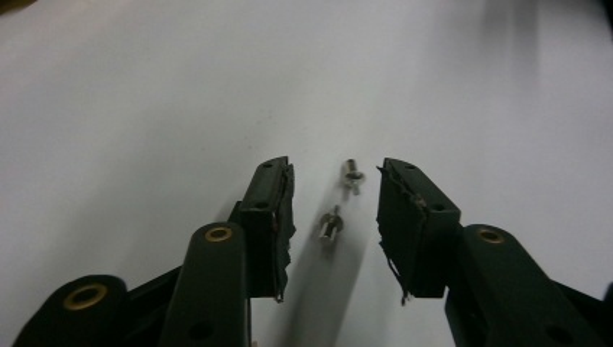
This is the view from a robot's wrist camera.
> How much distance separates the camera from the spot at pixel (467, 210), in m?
The distance from the camera to the spot at pixel (467, 210) is 0.135 metres.
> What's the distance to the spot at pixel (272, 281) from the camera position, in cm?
From the lens, the spot at pixel (272, 281) is about 7.7 centimetres away.
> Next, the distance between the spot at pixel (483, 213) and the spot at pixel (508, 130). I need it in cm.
The distance of the spot at pixel (483, 213) from the spot at pixel (508, 130) is about 5.6 centimetres.
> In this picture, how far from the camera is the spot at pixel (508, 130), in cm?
The camera sees the spot at pixel (508, 130) at a depth of 16.3 centimetres.
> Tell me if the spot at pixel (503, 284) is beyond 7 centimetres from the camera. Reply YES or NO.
NO.
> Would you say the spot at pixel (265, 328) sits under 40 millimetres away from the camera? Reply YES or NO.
NO.
